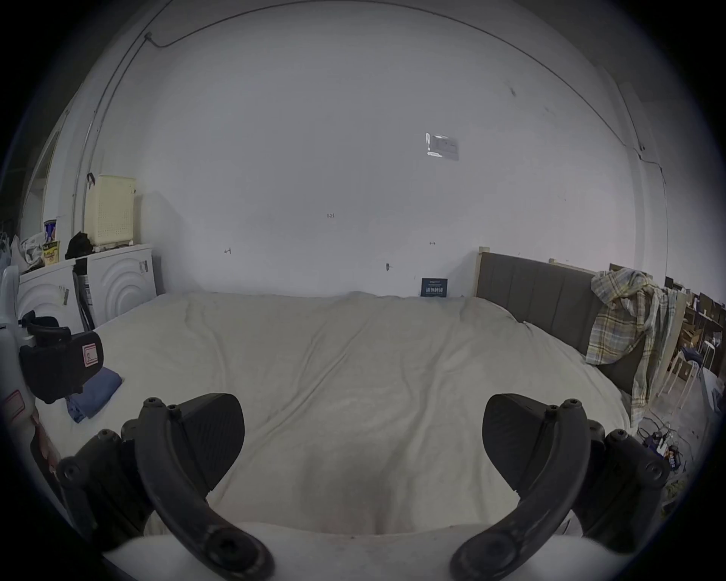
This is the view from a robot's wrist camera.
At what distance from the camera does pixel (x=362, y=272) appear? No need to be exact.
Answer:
1243 mm
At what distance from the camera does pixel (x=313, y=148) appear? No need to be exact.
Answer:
1045 mm
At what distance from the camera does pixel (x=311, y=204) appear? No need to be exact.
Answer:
1127 mm
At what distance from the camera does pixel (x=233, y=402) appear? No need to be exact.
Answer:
78 mm
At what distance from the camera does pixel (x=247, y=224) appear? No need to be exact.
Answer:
1113 mm
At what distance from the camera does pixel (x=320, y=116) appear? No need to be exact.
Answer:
994 mm
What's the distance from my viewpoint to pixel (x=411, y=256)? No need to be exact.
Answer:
1247 mm
